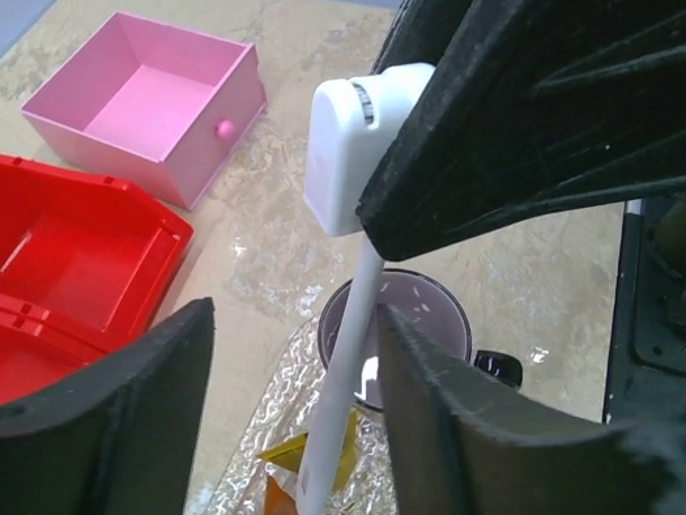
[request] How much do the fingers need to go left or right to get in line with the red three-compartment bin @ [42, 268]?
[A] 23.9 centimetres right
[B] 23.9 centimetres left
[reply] [B] 23.9 centimetres left
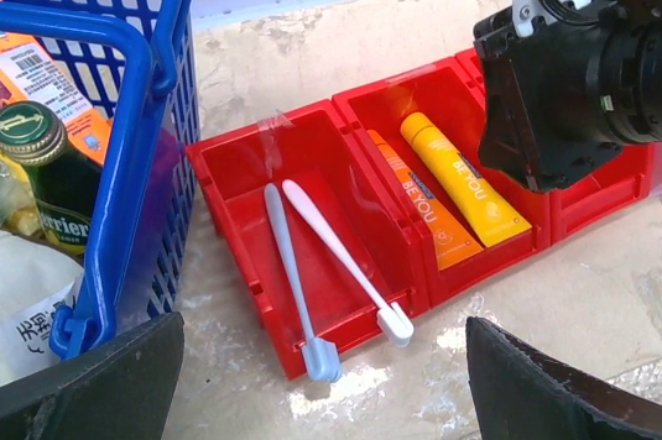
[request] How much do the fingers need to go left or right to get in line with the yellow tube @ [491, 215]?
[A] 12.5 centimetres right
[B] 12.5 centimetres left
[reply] [A] 12.5 centimetres right
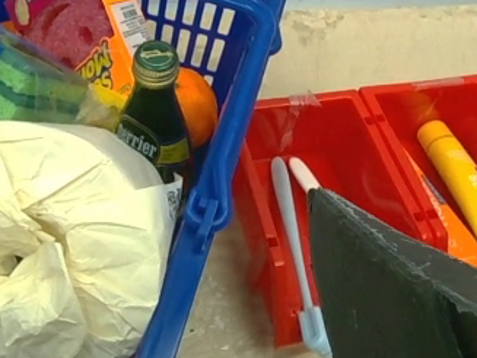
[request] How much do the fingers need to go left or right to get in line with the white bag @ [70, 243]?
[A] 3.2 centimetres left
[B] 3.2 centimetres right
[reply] [A] 3.2 centimetres left
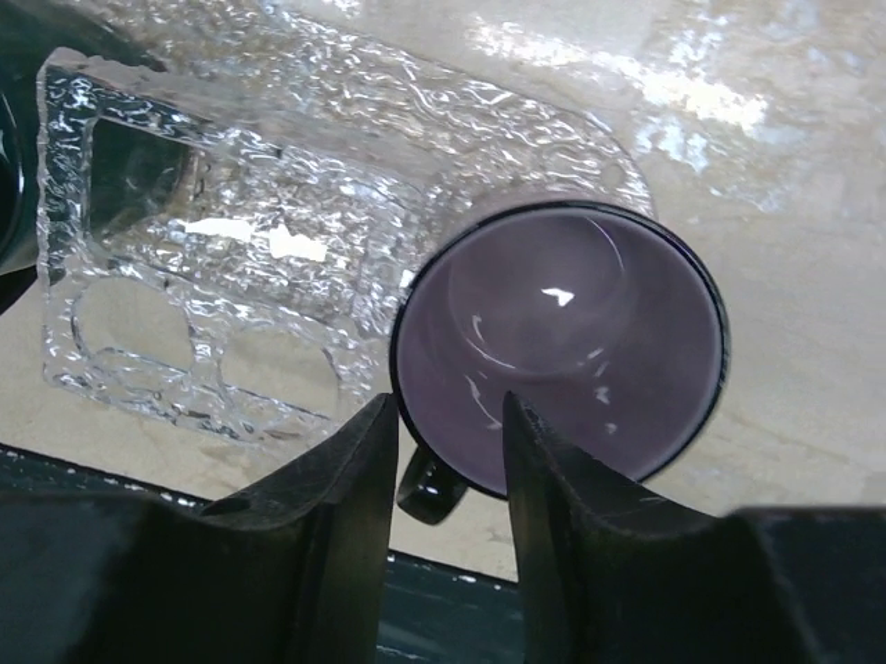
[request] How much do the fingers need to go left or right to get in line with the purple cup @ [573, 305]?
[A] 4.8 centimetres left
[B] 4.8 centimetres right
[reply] [B] 4.8 centimetres right
